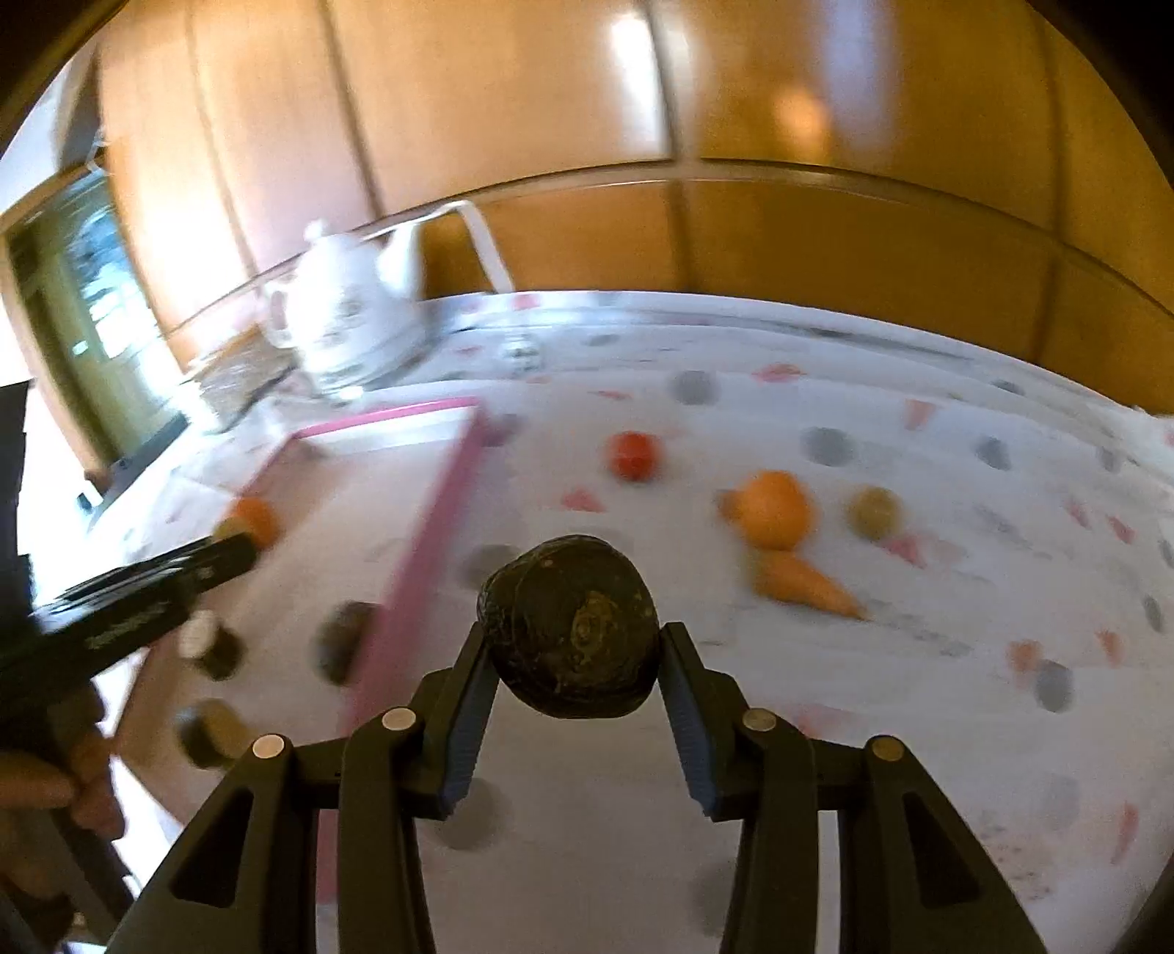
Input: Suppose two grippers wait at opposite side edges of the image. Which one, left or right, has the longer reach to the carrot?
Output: left
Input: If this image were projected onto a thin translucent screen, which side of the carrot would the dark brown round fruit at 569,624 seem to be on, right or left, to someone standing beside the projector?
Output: left
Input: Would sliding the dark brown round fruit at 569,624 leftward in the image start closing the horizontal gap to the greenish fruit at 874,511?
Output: no
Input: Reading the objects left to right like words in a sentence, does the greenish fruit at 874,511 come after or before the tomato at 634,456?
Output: after
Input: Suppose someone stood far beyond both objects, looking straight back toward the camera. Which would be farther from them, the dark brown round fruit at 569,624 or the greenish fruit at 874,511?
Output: the dark brown round fruit
